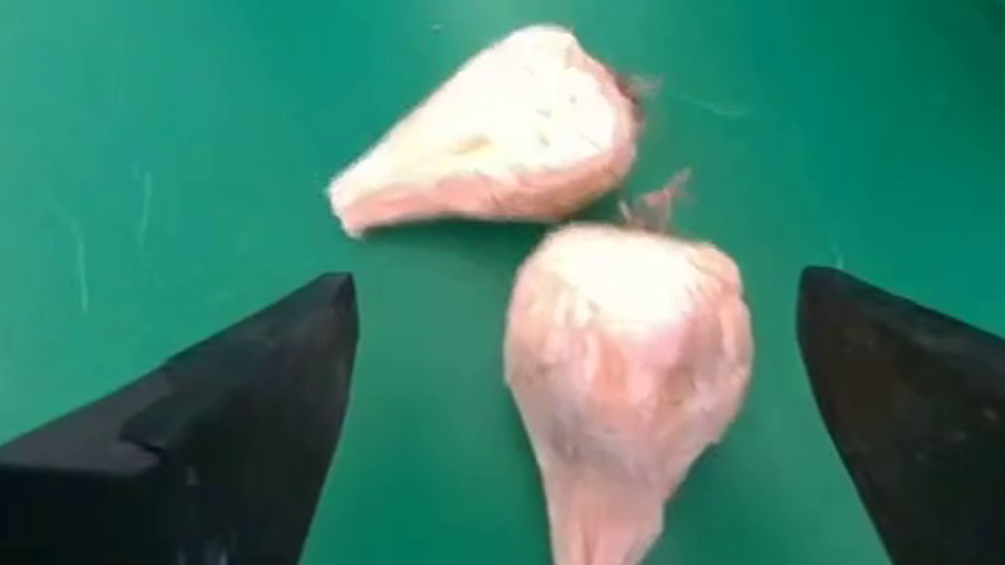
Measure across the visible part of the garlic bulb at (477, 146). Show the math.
Actual size ≈ 3.7 cm
Opposite edges: (432, 95), (544, 221)
Size in the image = √((544 - 432)² + (221 - 95)²) = 169 px
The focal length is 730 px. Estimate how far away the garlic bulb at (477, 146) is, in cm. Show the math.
Distance = focal length · actual size / size in the image = 730 · 3.7 / 169 = 16.0 cm
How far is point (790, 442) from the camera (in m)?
0.152
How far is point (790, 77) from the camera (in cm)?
18.8
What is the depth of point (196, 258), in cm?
16.7
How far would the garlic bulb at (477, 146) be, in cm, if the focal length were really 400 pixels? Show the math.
Distance = focal length · actual size / size in the image = 400 · 3.7 / 169 = 8.8 cm
